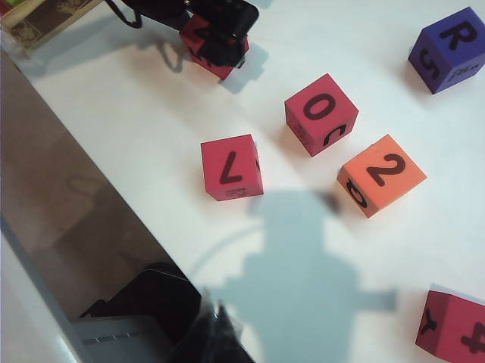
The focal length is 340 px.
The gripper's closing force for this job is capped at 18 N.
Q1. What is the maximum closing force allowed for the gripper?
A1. The maximum closing force allowed is 18 N.

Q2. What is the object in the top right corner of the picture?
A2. It is a purple cube with black characters on its faces.

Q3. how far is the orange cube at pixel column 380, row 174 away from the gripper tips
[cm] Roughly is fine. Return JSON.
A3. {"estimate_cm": 25}

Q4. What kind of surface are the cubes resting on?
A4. They are resting on a smooth white tabletop.

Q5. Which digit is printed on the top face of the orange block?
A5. A black number 2

